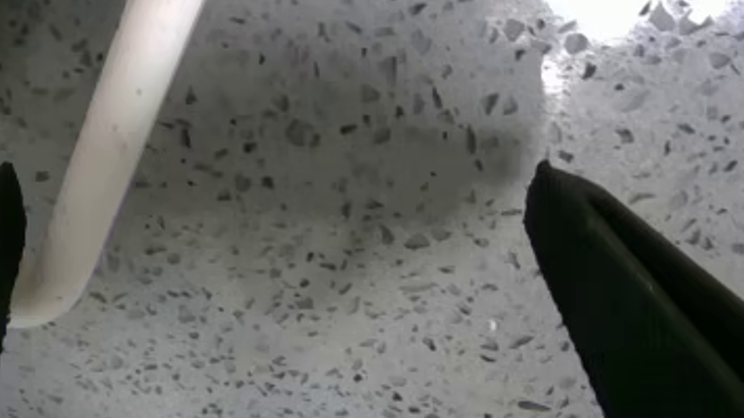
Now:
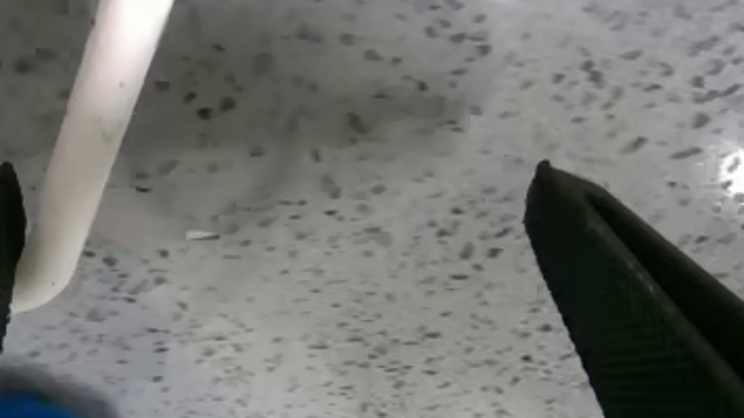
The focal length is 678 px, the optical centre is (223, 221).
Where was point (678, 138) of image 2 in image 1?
out of view
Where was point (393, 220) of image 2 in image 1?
hidden
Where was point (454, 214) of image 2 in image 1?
out of view
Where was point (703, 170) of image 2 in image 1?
out of view
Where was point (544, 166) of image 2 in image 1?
on the gripper
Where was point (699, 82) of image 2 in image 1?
out of view
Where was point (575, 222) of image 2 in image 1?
on the gripper
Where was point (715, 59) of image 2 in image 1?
out of view
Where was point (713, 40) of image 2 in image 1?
out of view
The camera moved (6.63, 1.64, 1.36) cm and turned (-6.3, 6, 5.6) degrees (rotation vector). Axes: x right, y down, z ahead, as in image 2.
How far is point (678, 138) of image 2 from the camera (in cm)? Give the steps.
Match in image 1: out of view, so can't triangulate
Depth ≈ 15.0 cm
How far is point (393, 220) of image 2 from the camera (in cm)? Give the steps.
Match in image 1: hidden, so can't triangulate
Depth ≈ 16.1 cm
